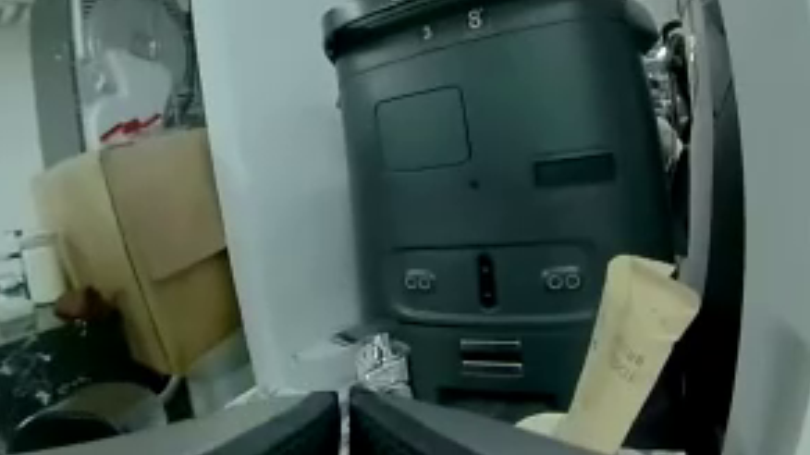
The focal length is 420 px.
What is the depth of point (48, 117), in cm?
147.1
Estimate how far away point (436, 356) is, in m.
0.681
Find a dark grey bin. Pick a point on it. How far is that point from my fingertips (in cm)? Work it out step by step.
Where the fingertips would meet: at (322, 377), depth ~ 10.7 cm
Dark grey bin: at (497, 159), depth ~ 59.3 cm
Forward = object depth - fingertip depth = 59.3 - 10.7 = 48.6 cm
Right of the fingertips ~ 22.6 cm
Down from the fingertips ~ -8.4 cm
Total distance = sqrt(forward**2 + right**2 + down**2) = sqrt(48.6**2 + 22.6**2 + (-8.4)**2) = 54.3 cm
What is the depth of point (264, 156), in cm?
82.4
